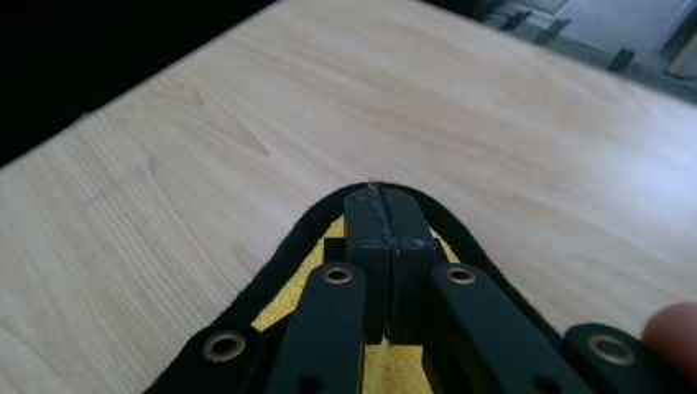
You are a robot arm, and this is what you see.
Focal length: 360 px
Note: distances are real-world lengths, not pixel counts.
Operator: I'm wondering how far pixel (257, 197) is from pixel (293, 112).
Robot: 69mm
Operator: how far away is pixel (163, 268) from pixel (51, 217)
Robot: 84mm
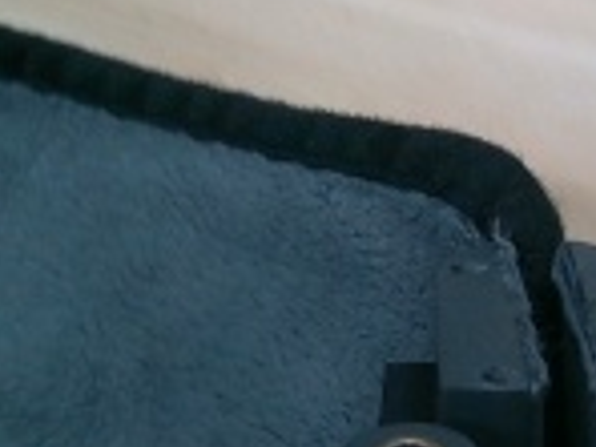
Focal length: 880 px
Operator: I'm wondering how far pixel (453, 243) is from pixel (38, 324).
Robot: 77mm
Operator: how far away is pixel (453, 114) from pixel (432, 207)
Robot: 85mm
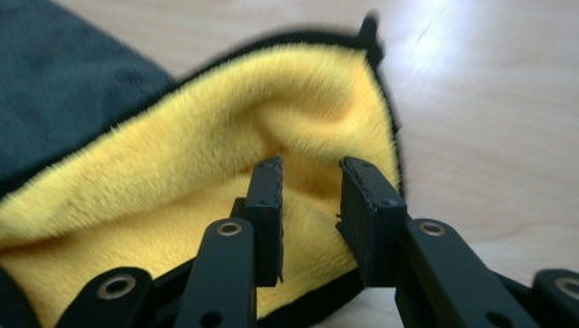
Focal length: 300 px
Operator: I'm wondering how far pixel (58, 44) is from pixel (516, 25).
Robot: 285mm
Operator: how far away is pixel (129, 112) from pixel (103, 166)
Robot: 38mm
